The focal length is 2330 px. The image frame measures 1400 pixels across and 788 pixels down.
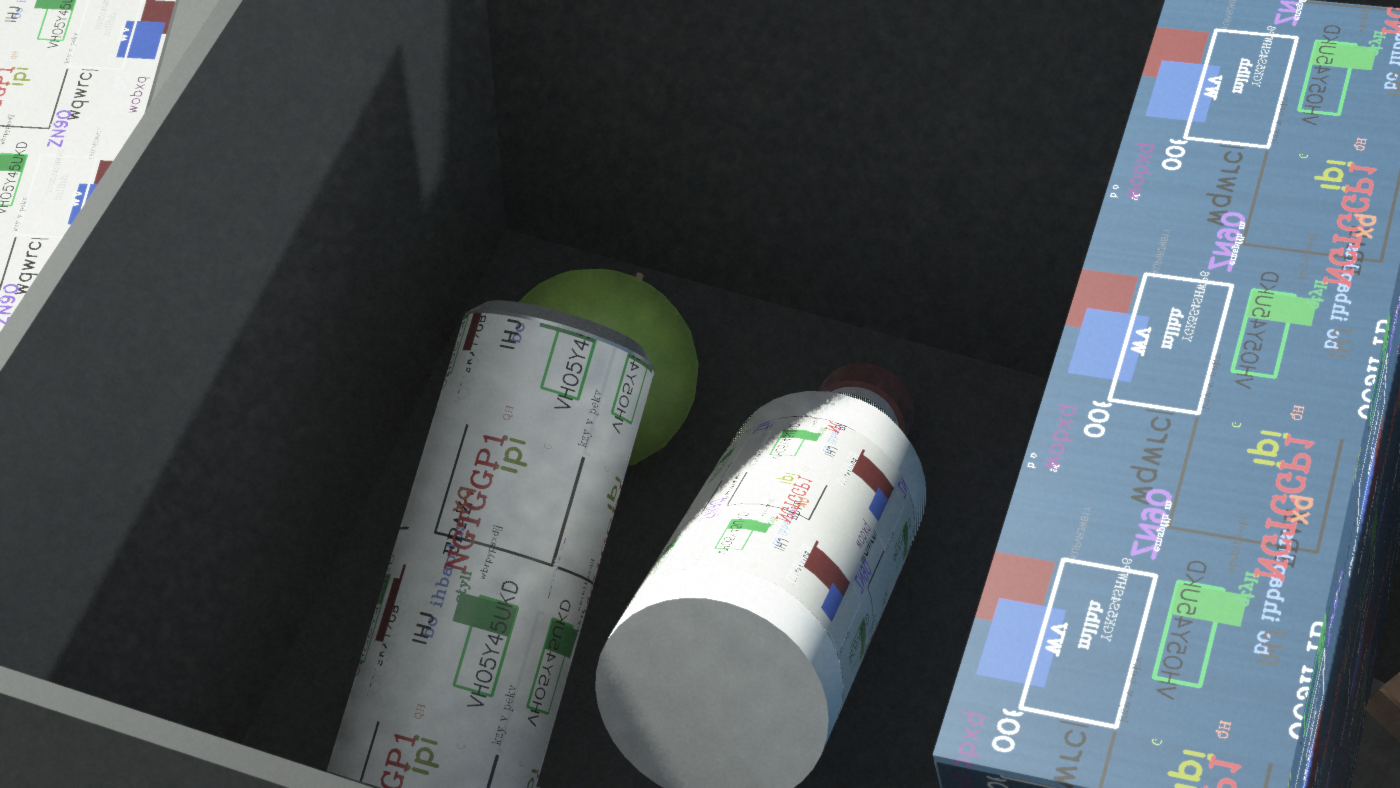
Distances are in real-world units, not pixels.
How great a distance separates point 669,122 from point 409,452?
0.418 feet

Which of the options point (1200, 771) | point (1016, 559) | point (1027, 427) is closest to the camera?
point (1200, 771)

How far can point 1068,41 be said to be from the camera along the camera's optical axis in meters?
0.61

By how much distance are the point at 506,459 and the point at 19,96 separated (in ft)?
4.22

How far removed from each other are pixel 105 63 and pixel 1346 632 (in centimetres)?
145.1

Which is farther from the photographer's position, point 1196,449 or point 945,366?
point 945,366

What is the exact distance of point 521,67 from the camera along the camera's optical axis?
0.70 m

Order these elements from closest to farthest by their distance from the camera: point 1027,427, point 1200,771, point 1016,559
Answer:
1. point 1200,771
2. point 1016,559
3. point 1027,427

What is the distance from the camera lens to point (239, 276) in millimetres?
558

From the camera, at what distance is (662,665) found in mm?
555

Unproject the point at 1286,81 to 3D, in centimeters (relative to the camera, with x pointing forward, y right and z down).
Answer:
(52.0, 13.1, -7.0)

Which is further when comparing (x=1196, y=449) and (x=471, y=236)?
(x=471, y=236)

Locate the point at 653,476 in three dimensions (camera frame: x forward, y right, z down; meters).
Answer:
(0.704, -0.014, 0.025)

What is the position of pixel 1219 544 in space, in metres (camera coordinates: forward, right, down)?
(0.451, 0.101, 0.029)

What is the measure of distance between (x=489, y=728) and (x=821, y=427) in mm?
121

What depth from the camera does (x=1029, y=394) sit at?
2.375ft

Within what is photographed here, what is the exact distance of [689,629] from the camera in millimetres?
549

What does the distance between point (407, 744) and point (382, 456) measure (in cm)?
14.0

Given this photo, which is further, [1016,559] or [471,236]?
[471,236]

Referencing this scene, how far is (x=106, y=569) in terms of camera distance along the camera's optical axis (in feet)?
1.74

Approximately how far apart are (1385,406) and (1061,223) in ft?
0.57

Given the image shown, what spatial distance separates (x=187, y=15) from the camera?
0.82 m

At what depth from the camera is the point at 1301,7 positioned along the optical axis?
53.2 cm
